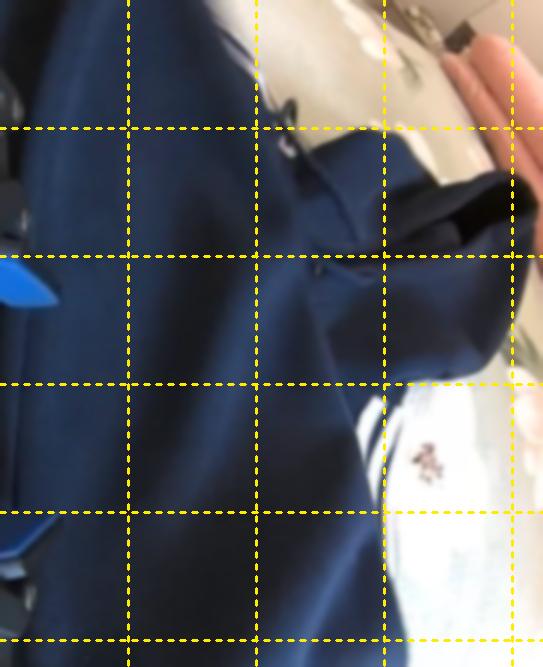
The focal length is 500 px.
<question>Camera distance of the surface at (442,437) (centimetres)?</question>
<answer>40.5</answer>
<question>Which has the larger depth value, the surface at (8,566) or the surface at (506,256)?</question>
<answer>surface at (506,256)</answer>
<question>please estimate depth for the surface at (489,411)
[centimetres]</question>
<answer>48.9</answer>
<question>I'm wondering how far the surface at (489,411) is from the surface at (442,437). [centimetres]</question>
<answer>11.9</answer>
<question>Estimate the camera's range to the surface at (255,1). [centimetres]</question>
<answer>48.4</answer>
